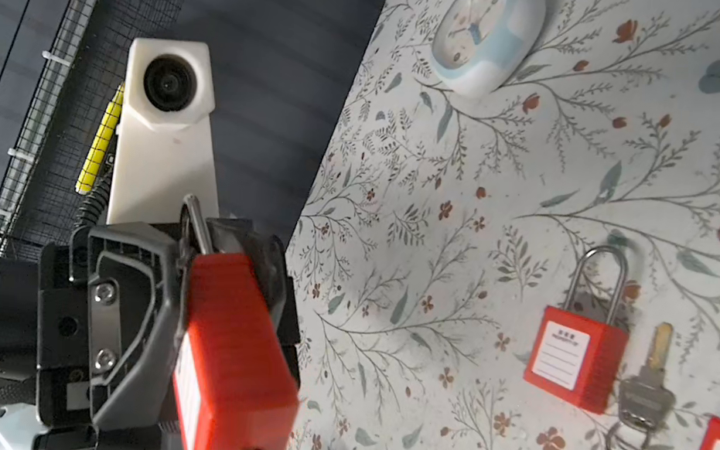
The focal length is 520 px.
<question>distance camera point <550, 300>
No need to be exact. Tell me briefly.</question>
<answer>Measured from the camera, point <550, 300> is 37 centimetres away.</answer>
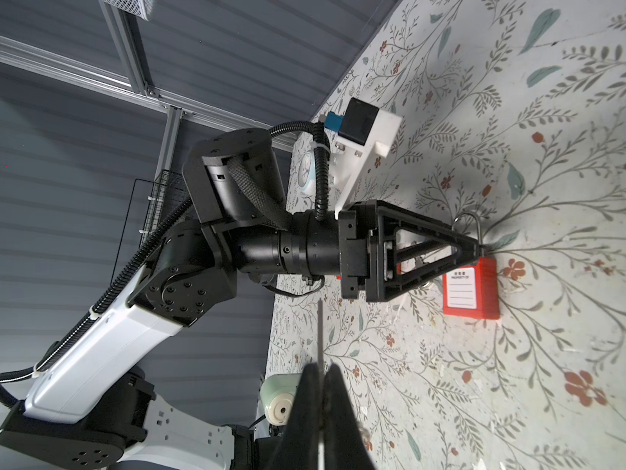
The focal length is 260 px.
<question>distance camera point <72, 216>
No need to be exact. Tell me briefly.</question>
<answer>Measured from the camera, point <72, 216> is 70 centimetres away.</answer>
